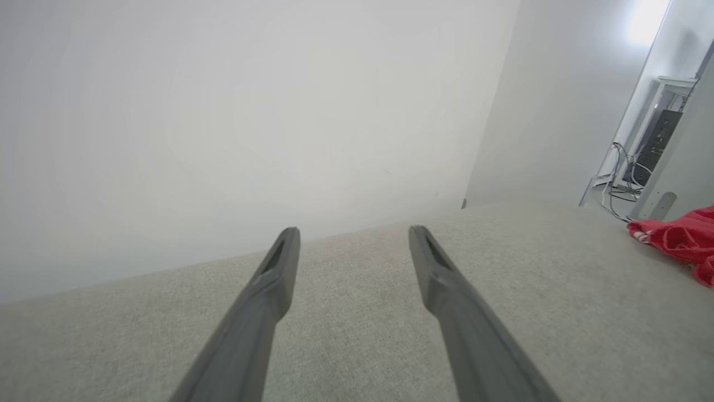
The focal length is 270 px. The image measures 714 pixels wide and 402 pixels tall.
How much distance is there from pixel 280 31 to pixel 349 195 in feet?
0.899

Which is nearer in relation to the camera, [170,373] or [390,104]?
[170,373]

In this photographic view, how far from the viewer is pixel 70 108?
268 millimetres

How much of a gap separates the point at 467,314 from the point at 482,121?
63.1 cm

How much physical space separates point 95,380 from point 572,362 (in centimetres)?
30.6

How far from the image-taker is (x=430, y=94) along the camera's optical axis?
0.514m

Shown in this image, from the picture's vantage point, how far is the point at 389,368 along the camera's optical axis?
0.174 m

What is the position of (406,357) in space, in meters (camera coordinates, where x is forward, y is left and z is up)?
(0.182, -0.034, -0.110)

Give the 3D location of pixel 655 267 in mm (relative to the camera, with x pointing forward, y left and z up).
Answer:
(311, -356, -90)

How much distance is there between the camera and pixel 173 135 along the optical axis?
0.328 m

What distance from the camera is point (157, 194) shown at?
0.341 metres

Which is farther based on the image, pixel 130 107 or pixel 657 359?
pixel 130 107

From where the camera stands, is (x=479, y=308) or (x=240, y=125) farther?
(x=240, y=125)

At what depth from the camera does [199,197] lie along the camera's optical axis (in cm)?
36.9

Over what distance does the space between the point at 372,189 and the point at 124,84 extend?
0.383 meters

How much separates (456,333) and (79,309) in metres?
0.281

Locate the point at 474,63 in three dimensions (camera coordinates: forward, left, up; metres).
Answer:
(0.544, -0.234, 0.252)

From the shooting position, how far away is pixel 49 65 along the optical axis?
247 mm

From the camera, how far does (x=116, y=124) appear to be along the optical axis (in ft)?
0.964

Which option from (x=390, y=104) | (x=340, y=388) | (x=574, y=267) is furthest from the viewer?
(x=390, y=104)

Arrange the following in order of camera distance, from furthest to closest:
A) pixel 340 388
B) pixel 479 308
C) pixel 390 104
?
pixel 390 104 → pixel 340 388 → pixel 479 308

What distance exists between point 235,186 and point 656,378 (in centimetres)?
45.6

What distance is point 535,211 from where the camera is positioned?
0.441 meters
